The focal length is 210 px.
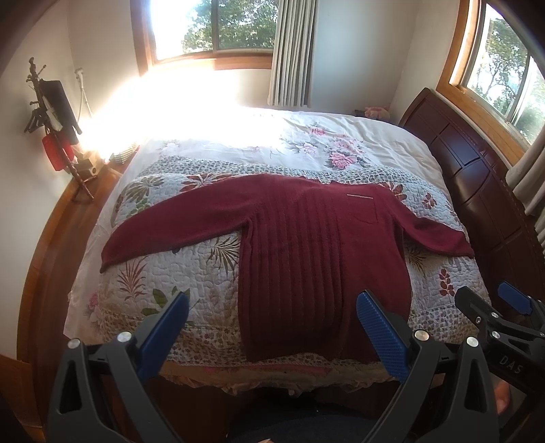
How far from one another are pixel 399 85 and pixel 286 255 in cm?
231.3

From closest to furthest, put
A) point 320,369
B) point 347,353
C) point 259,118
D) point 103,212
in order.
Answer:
point 347,353 < point 320,369 < point 103,212 < point 259,118

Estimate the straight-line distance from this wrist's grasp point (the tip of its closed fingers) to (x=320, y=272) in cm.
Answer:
32.9

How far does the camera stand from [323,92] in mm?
1700

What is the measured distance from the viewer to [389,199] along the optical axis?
59.9 centimetres

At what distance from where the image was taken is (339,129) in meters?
1.182

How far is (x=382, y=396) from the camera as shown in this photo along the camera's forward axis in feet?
2.671

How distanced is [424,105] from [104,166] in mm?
3456

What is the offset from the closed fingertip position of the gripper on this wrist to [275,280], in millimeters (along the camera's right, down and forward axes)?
(7, 69, 306)

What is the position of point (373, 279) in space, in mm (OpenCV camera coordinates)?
(237, 111, 442)

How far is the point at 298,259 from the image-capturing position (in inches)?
17.88

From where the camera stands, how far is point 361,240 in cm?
48.8

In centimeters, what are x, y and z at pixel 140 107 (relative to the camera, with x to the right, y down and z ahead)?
(-146.7, -137.7, 166.7)

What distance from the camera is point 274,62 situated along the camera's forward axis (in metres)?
1.378

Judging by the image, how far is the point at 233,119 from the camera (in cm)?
126.8

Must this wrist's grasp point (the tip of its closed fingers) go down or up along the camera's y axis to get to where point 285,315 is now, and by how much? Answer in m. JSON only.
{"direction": "down", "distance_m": 0.138}

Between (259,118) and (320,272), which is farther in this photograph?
(259,118)

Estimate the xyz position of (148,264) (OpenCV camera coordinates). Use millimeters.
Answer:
(-292, 75, 426)

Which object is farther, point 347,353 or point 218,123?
point 218,123

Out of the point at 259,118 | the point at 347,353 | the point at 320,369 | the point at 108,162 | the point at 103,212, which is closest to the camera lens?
the point at 347,353

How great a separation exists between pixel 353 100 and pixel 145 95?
7.247 feet

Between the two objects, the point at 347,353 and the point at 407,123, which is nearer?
the point at 347,353

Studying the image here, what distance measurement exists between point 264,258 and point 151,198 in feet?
1.191

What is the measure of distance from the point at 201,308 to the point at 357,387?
0.825m

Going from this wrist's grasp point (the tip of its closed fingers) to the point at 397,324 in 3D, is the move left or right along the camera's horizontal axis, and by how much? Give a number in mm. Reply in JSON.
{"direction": "right", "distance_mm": 62}

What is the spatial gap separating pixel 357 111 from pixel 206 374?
2423 millimetres

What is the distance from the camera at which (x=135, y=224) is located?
0.461 meters
